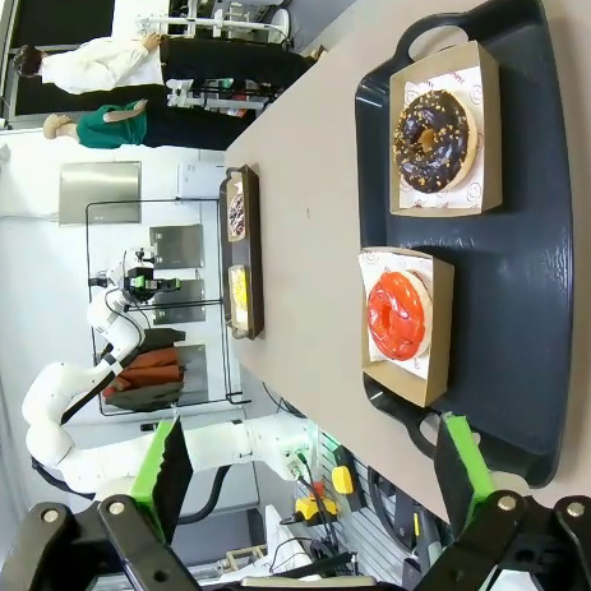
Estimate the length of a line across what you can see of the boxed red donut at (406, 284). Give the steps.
Physical size ≈ 15.4 cm
Edge pixels: (405, 249), (405, 398)
Apparent size = 398 - 249 = 149 px
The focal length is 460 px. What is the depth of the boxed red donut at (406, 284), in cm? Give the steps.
Depth = focal length × physical size / apparent size = 460 × 15.4 / 149 = 47.5 cm
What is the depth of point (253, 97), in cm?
324.4
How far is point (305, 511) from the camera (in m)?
1.049
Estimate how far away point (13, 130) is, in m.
3.850
